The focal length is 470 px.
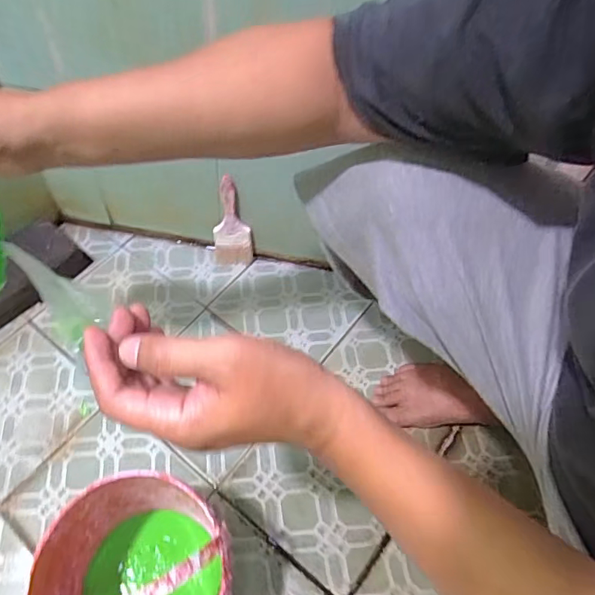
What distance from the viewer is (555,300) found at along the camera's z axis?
41.4cm

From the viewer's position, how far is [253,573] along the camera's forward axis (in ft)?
1.87

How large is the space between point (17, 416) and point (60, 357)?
0.11 metres

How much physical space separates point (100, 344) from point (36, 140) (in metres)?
0.18

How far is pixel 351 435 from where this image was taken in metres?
0.25

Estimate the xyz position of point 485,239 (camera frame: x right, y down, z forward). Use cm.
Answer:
(14.1, -4.4, 39.4)

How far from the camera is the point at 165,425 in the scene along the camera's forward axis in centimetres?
23.5

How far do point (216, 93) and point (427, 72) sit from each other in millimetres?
142

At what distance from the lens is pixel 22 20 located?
0.55 meters

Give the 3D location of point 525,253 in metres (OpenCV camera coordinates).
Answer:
(0.175, -0.033, 0.403)

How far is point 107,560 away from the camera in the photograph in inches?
20.28

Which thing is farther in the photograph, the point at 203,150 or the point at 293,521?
the point at 293,521

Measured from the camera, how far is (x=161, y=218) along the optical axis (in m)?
0.78

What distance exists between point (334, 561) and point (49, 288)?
0.47 meters

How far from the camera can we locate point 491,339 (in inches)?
16.70

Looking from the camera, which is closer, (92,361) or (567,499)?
(92,361)

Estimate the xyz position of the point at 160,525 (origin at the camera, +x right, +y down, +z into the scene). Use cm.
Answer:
(-17.2, 28.4, 55.9)

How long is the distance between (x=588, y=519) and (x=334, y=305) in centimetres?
50.1

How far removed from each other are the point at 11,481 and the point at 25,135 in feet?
1.59

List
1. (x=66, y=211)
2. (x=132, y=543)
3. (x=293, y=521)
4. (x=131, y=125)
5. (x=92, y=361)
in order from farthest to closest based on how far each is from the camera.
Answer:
(x=66, y=211)
(x=293, y=521)
(x=132, y=543)
(x=131, y=125)
(x=92, y=361)

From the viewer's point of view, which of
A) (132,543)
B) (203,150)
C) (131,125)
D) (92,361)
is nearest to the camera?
(92,361)

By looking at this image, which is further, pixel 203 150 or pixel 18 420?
pixel 18 420

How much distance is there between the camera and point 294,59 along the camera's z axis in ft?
1.14
